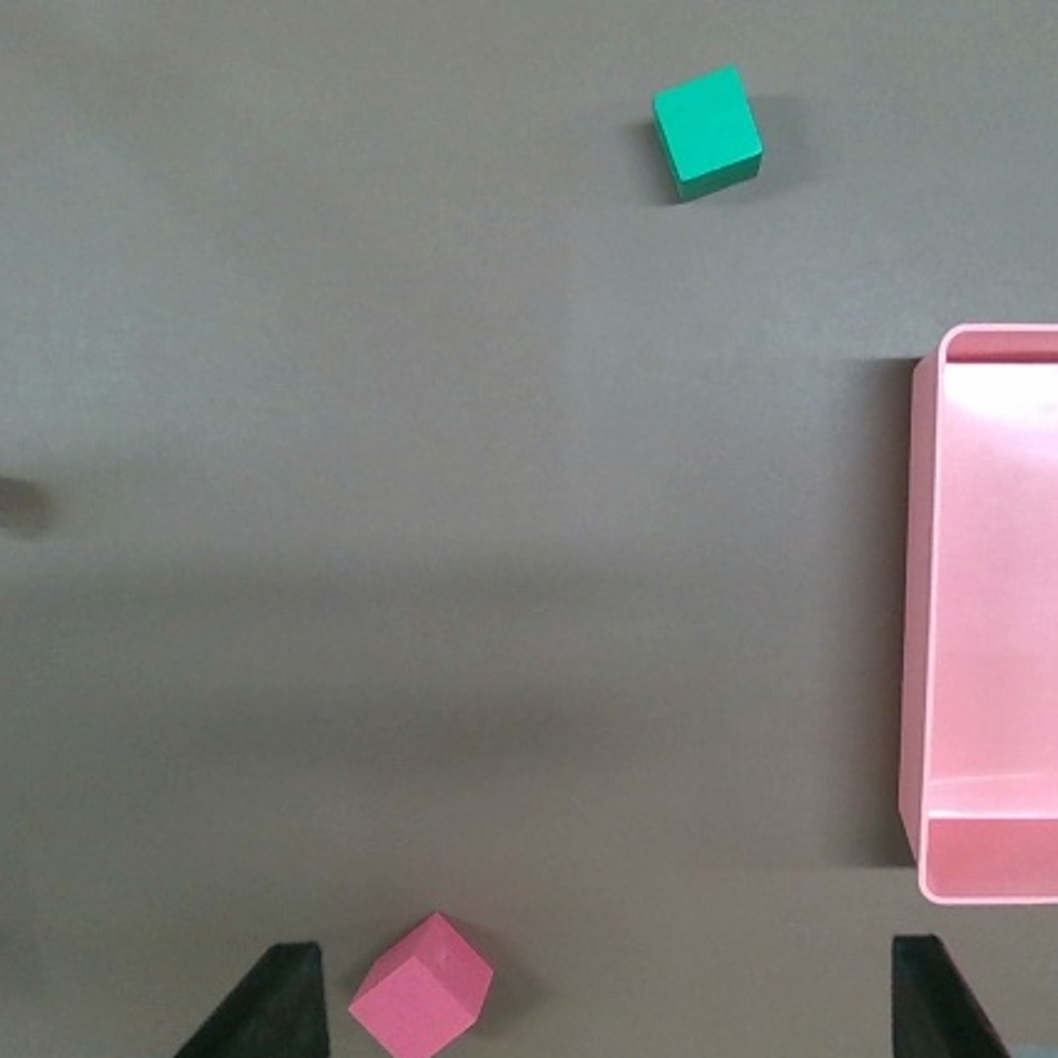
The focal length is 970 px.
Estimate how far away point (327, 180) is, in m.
0.586
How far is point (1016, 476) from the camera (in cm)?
60.8
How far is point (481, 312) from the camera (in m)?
0.598
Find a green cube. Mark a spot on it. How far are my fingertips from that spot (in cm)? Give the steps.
Where the fingertips would meet: at (609, 952), depth ≈ 16.4 cm
Green cube: at (708, 130), depth ≈ 53.4 cm
Forward = object depth − fingertip depth = 53.4 − 16.4 = 37.0 cm
Right of the fingertips ≈ 3.0 cm
Down from the fingertips ≈ -32.2 cm
Distance = √(forward² + right² + down²) = √(37.0² + 3.0² + (-32.2)²) = 49.1 cm
